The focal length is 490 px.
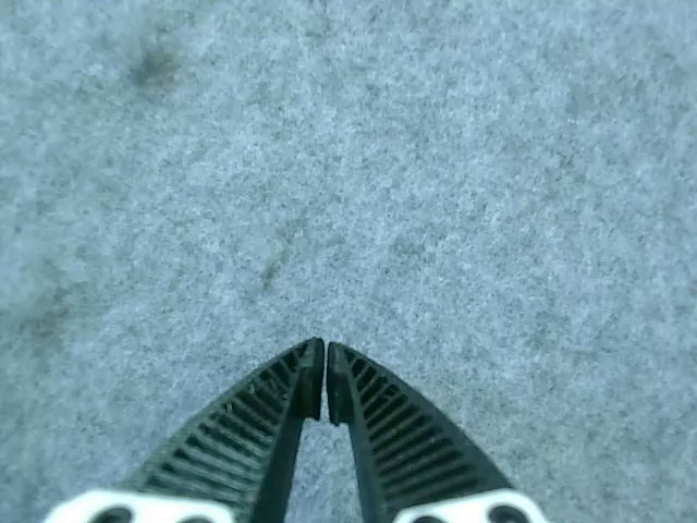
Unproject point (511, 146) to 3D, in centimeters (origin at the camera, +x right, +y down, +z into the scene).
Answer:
(5.1, -3.9, 16.6)

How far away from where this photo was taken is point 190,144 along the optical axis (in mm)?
158

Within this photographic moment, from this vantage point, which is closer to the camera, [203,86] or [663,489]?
[663,489]

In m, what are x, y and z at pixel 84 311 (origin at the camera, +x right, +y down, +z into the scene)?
(-0.080, 0.014, 0.143)

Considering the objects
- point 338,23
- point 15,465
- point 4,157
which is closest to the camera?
point 15,465

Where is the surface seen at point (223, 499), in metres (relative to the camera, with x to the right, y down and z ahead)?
(-0.022, 0.037, 0.078)

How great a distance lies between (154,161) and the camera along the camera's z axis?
15.5 cm

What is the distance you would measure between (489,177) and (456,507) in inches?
4.45

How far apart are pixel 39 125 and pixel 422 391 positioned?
0.475ft

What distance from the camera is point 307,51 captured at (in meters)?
0.169

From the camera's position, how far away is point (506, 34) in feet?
0.578

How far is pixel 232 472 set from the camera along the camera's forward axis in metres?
0.083

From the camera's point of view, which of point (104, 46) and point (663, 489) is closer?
point (663, 489)

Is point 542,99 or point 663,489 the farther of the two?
point 542,99

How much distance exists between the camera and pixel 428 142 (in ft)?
0.538

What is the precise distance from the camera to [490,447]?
14.2cm

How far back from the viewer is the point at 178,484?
0.080 metres

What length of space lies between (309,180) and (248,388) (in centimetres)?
7.6

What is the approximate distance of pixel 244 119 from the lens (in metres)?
0.161

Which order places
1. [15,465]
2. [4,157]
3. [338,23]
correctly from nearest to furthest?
[15,465], [4,157], [338,23]

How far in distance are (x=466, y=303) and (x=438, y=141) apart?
0.055 meters

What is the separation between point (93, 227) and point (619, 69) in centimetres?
18.4

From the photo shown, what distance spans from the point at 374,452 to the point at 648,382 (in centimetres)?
10.3
